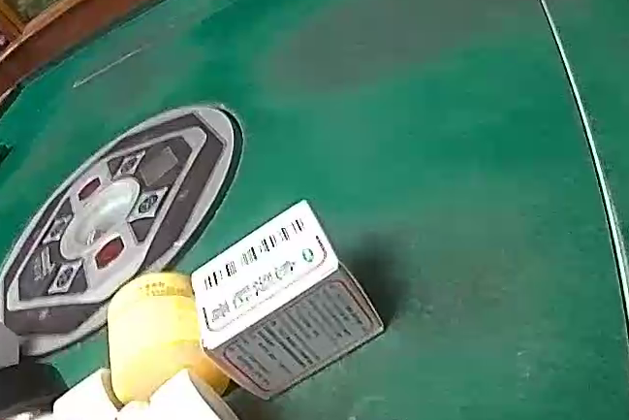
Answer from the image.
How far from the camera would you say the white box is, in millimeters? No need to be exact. 165
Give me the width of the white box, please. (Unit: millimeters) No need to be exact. 46
